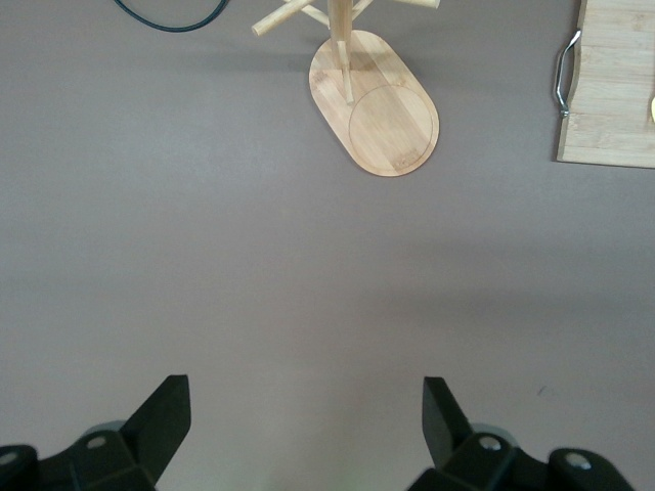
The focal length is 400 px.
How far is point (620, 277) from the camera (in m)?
0.60
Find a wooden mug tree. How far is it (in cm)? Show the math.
Pixel: (374, 102)
Endpoints: (319, 108), (392, 51)
Size in pixels = sqrt((392 - 319)^2 + (108 - 51)^2) = 93 px
Physical size ≈ 12.9 cm
Depth = focal length * physical size / size in pixels = 400 * 12.9 / 93 = 55.5 cm
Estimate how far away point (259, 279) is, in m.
0.61
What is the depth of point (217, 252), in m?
0.61
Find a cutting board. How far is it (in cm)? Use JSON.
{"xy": [608, 130], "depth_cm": 55.4}
